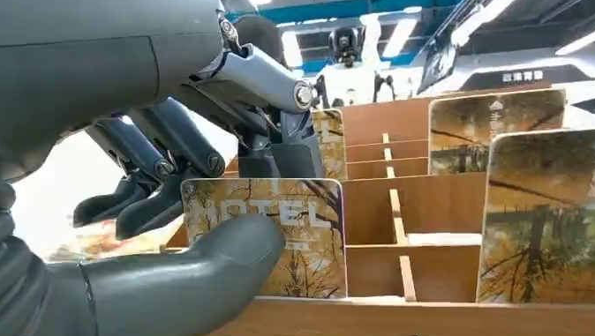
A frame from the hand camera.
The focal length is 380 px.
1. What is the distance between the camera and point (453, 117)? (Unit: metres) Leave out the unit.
0.159
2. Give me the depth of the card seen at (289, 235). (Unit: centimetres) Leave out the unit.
11.4
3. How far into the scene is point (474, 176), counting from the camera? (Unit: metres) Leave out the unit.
0.164
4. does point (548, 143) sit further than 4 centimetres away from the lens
Yes.
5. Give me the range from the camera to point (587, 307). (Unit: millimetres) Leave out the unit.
100
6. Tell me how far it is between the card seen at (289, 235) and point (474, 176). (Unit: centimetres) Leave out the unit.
9.2
